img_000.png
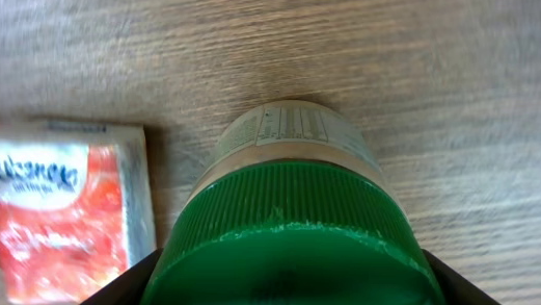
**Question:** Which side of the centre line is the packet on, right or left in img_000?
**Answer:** Left.

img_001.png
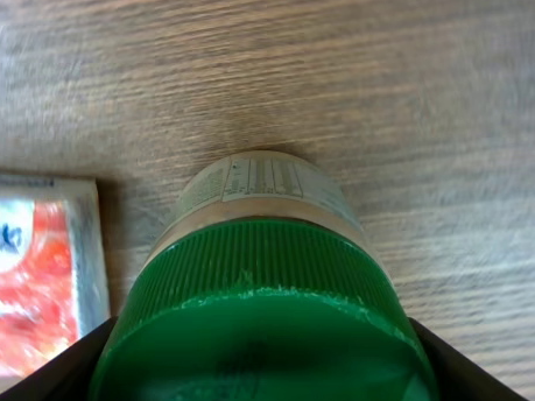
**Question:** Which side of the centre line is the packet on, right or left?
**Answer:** Left.

